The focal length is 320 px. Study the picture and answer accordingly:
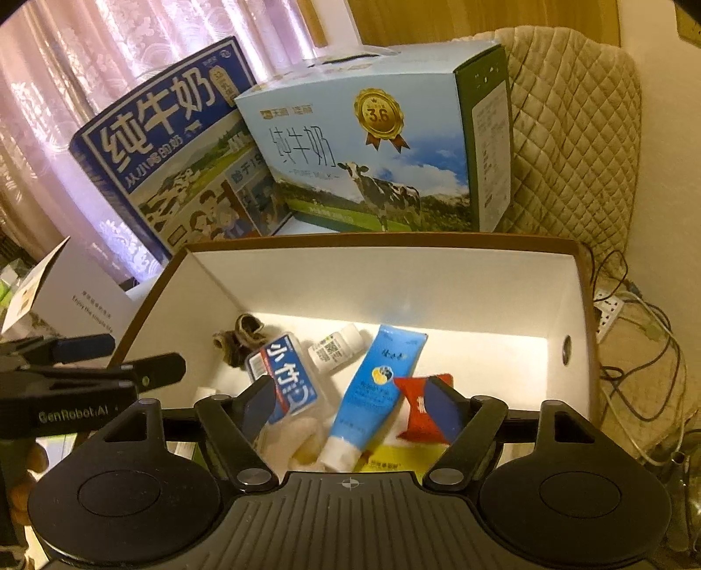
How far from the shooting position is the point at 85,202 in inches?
42.47

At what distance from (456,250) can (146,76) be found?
4.232 feet

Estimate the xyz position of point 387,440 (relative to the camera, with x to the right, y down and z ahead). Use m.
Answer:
(0.030, 0.107, 0.241)

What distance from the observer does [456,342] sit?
27.7cm

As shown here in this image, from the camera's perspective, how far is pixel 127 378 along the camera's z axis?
0.132 meters

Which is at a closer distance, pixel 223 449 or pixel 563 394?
pixel 223 449

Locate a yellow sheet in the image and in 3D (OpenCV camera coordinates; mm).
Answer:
[389,460], at (30, 119, 229)

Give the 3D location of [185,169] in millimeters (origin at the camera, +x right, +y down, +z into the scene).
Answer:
(-186, -151, 315)

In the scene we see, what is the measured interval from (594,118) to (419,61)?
40.3 centimetres

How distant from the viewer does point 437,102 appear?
192mm

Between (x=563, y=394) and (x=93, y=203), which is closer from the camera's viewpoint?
(x=563, y=394)

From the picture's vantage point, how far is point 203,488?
5.1 cm

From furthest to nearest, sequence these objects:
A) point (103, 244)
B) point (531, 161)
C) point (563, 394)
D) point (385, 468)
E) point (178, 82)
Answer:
point (103, 244) > point (531, 161) > point (178, 82) > point (385, 468) > point (563, 394)

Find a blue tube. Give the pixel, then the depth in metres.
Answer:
[377,390], 0.261 metres

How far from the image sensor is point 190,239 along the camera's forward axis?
0.352 metres

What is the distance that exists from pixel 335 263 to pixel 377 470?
162 millimetres

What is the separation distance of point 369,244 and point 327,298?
0.298ft

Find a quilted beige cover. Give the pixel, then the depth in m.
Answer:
(574, 144), 0.397 m

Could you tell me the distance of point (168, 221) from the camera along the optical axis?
0.319 meters

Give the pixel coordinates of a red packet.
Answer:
(419,407)

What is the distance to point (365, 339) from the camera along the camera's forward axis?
309 millimetres
